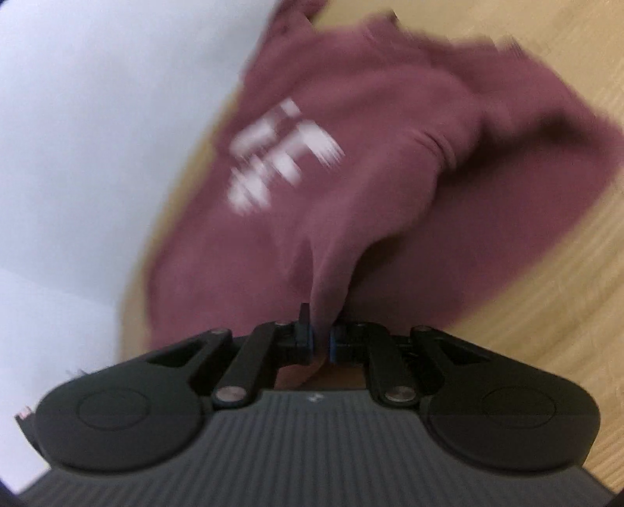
Is the spot at pixel (409, 472) at less than 2cm from the camera? Yes or no?
No
i need the depth for the spot at pixel (132, 391)
The spot at pixel (132, 391) sits 5.5cm from the camera.
How distant is the spot at pixel (438, 500) from the spot at pixel (409, 472)?
The 3D distance between the spot at pixel (409, 472) and the spot at pixel (438, 500) comes to 0.8cm.
I need to know: is the spot at pixel (200, 474) over 7cm from the camera? Yes or no?
No
Is the spot at pixel (311, 401) farther from the camera than the spot at pixel (438, 500)? Yes or no?
Yes
Please determine how far apart the spot at pixel (556, 383) and the spot at pixel (298, 493) are.
The segment joining the spot at pixel (556, 383) and the spot at pixel (298, 493) has a length of 6.6cm.
The spot at pixel (556, 383) — depth?
The camera is separated from the spot at pixel (556, 383) by 5.1cm.
